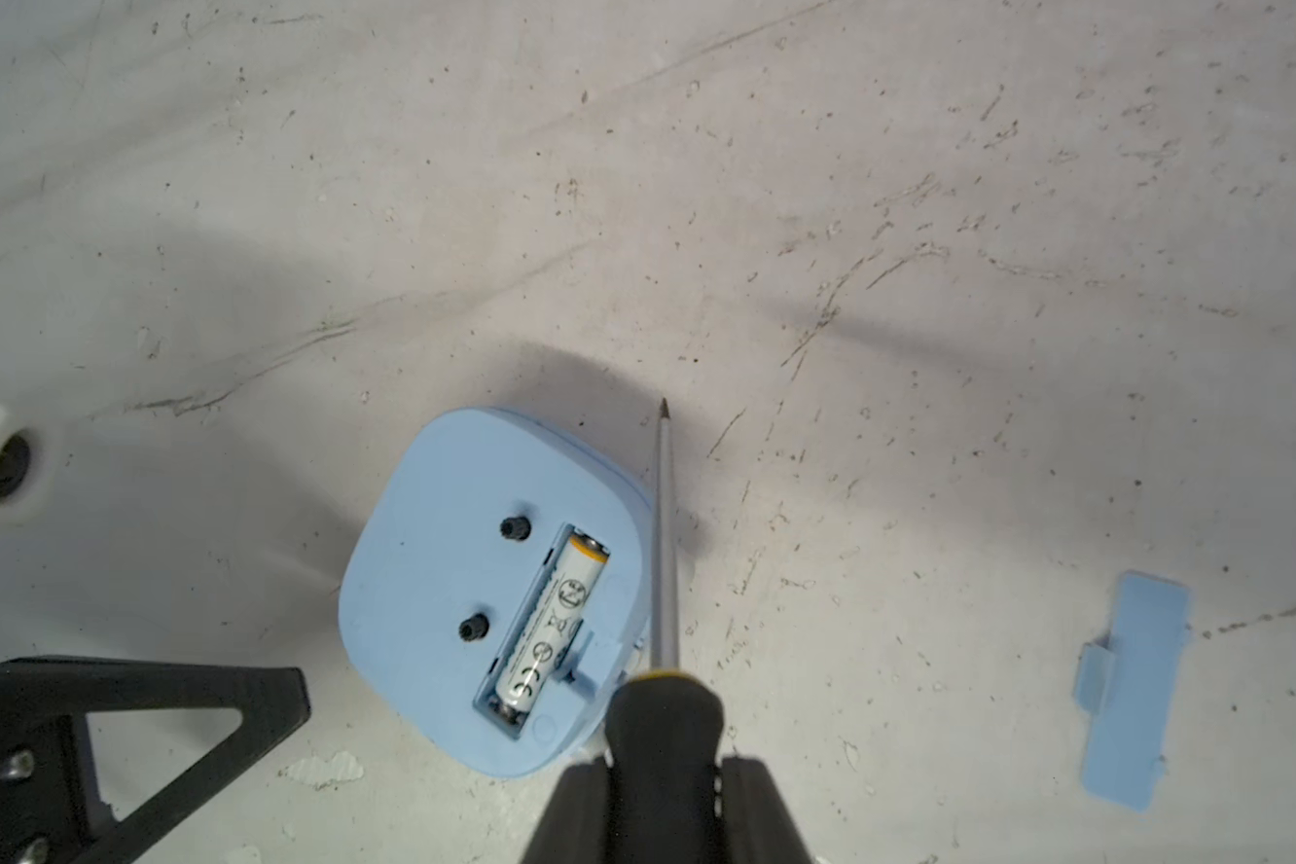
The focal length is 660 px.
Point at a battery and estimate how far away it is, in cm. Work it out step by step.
Position in the image: (556, 618)
Edges: (505, 719), (593, 540)
Apparent size = √((593 - 505)² + (719 - 540)²) = 199 px
True size ≈ 5.7 cm
Distance from the camera = focal length × true size / apparent size = 660 × 5.7 / 199 = 18.9 cm
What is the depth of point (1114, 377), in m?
0.191
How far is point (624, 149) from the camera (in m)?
0.240
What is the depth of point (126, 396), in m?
0.292
